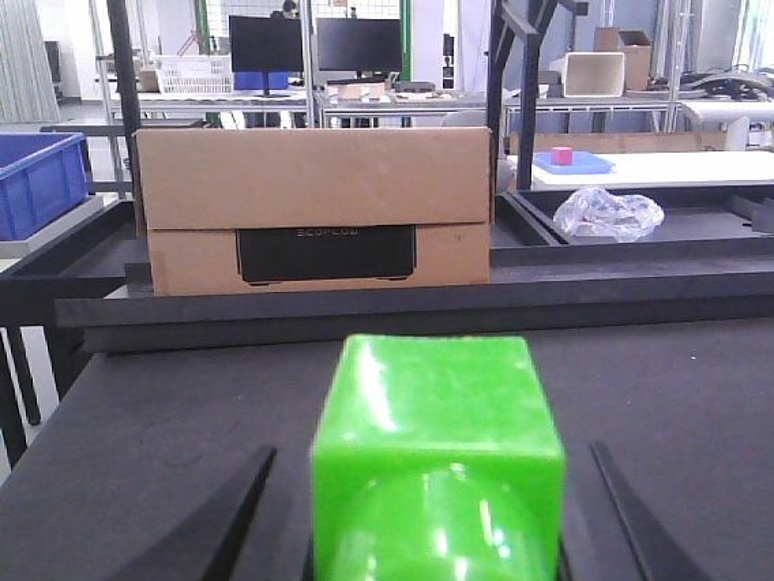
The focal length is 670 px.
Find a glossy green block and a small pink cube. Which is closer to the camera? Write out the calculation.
Glossy green block: pixel (436, 409), depth ≈ 9.5 cm
Small pink cube: pixel (562, 160), depth ≈ 219.0 cm
Depths: 9.5 < 219.0
Closer to the camera: glossy green block
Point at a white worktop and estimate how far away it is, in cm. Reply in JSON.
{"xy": [709, 165], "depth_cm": 221.7}
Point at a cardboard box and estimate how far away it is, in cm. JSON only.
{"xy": [312, 203], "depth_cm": 86.6}
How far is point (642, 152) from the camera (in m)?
2.985
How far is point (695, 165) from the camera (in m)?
2.220
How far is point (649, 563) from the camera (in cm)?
8.1
